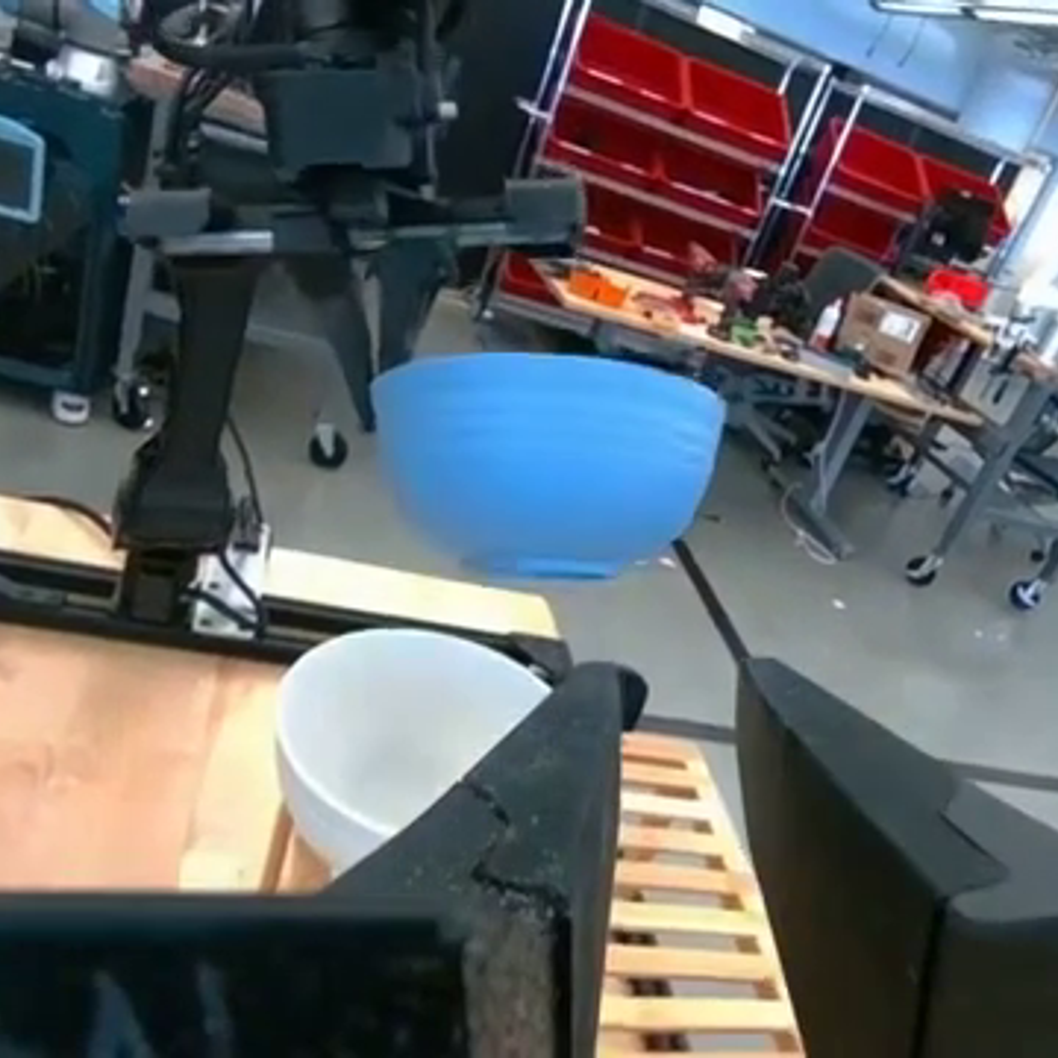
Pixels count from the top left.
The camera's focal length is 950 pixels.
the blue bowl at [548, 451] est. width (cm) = 8
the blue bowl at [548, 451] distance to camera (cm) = 34
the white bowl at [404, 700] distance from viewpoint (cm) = 49
